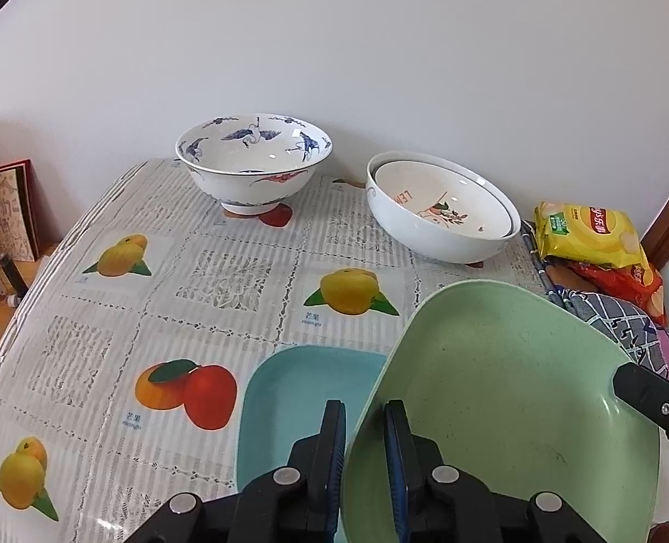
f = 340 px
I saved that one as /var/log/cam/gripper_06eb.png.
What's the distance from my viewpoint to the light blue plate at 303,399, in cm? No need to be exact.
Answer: 22
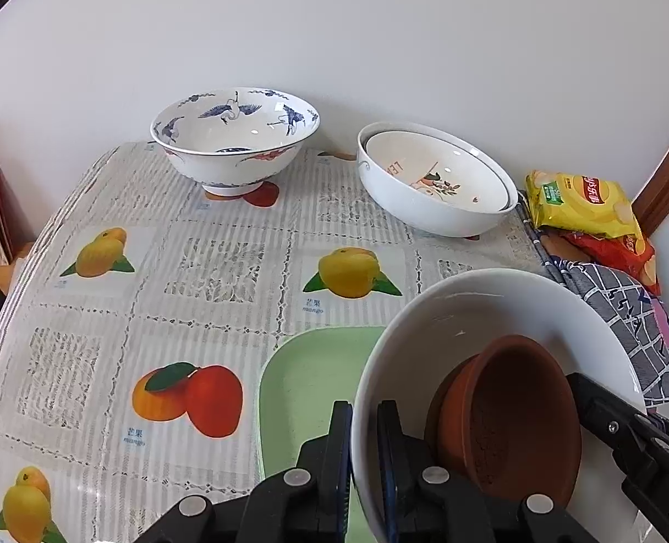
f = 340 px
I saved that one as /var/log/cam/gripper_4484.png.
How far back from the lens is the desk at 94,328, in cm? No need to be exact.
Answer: 23
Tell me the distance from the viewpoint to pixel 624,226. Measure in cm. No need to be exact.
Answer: 35
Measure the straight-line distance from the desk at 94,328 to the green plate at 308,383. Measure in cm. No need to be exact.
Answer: 19
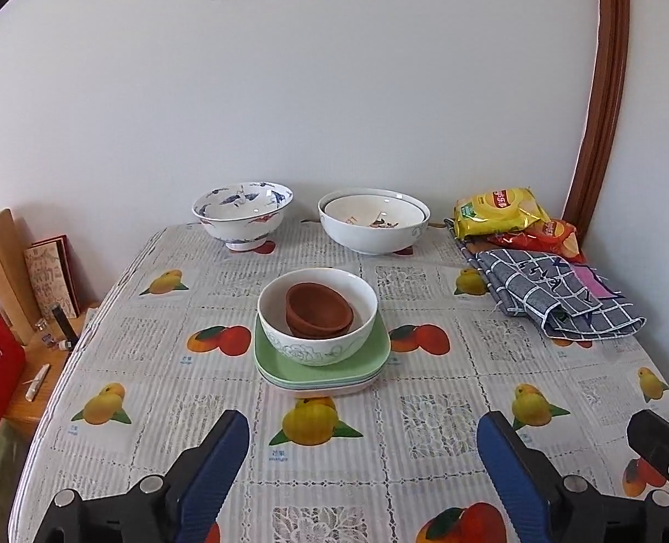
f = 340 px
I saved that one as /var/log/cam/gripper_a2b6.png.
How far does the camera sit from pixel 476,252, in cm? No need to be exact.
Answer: 58
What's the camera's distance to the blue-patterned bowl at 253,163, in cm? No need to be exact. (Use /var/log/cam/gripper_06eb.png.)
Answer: 44
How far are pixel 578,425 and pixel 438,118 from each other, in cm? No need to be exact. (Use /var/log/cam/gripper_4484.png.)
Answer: 44
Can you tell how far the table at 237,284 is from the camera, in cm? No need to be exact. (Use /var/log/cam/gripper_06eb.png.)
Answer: 31
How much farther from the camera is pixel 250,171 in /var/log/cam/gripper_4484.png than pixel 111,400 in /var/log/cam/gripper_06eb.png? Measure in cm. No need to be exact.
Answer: 10
